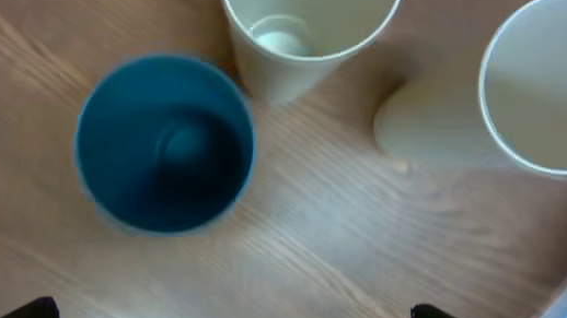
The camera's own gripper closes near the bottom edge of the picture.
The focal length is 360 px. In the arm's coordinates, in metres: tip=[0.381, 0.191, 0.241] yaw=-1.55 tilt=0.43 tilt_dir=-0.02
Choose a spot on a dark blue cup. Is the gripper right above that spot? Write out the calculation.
Dark blue cup: pixel (165, 134)
Where the gripper would land: (231, 218)
Gap right in the image ≈ -0.060 m
Gap up in the image ≈ 0.077 m
Image right, in the arm's axes = (cos(yaw), sin(yaw)) = (cos(-1.55), sin(-1.55)) = (0.021, -1.000)
Image up, in the arm's axes = (-sin(yaw), cos(yaw)) = (1.000, 0.021)
Move = gap right × image right + gap up × image up = -0.060 × (0.021, -1.000) + 0.077 × (1.000, 0.021) = (0.076, 0.062) m
New position = tip + move = (0.381, 0.191) + (0.076, 0.062) = (0.457, 0.253) m
Distance to move = √(0.076² + 0.062²) = 0.098 m
Lined up (within 0.02 m)? 0.098 ≥ 0.02, so no
